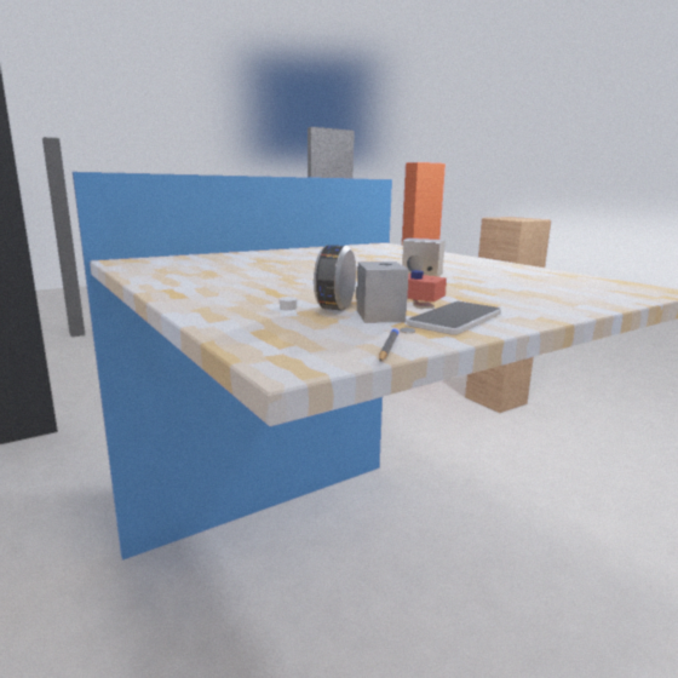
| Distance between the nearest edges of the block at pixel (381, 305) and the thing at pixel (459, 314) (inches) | 0.2 inches |
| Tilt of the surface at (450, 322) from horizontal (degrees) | 1° |
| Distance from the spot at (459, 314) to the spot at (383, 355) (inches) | 7.7 inches |
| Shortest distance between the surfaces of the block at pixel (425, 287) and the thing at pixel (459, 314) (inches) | 1.4 inches |
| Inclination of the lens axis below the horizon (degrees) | 17° |
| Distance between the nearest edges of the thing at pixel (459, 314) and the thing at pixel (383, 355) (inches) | 1.7 inches |
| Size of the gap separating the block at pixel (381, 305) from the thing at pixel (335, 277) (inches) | 0.4 inches |
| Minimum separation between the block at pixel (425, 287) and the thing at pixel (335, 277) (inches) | 3.0 inches |
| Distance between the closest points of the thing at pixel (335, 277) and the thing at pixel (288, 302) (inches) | 1.2 inches |
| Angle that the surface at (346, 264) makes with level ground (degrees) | 88° |
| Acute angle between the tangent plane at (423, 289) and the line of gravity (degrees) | 0° |
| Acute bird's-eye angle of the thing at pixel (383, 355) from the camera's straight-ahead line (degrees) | 13° |
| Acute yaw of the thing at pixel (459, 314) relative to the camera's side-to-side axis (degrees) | 52° |
